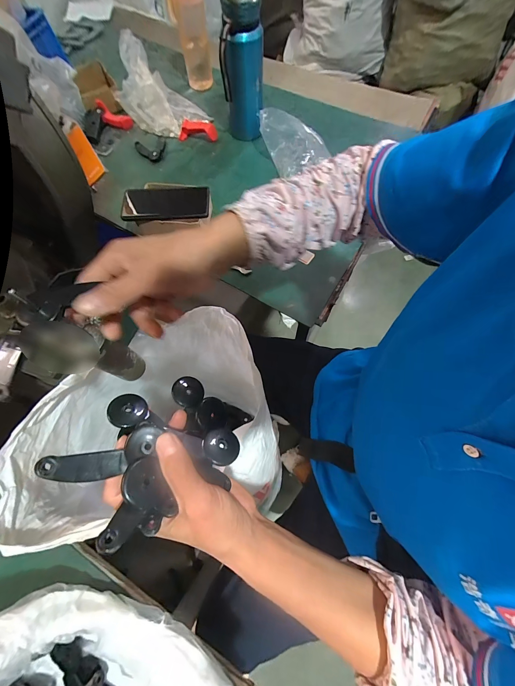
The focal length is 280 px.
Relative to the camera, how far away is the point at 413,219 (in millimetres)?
255

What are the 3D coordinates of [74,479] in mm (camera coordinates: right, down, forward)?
(-135, 101, 209)

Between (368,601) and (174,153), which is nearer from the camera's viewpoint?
(368,601)

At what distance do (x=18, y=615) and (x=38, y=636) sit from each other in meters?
0.029

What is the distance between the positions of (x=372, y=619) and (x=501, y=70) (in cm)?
164.7

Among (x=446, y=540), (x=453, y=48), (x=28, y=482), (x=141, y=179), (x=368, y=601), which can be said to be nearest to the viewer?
(x=446, y=540)

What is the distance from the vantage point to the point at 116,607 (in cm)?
32.5

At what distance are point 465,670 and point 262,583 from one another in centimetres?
15.6

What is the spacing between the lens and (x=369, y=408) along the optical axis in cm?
34.7

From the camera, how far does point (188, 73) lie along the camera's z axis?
0.692 m

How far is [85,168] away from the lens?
0.547 metres

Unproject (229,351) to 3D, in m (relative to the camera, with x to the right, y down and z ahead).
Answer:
(-0.048, 0.014, 0.476)

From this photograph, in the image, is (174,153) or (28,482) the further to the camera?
(174,153)

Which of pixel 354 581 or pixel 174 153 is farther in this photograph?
pixel 174 153

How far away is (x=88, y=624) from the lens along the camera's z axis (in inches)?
12.06

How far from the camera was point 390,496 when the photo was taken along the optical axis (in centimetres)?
28.5

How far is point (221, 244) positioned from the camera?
25.1cm

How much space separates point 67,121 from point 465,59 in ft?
4.880

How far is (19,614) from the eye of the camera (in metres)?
0.284

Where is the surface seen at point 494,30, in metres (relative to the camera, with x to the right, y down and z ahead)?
(0.791, -1.043, 0.944)

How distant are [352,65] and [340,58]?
0.122m

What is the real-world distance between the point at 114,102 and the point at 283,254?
606 mm

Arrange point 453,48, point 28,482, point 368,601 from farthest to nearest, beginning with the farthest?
point 453,48, point 28,482, point 368,601
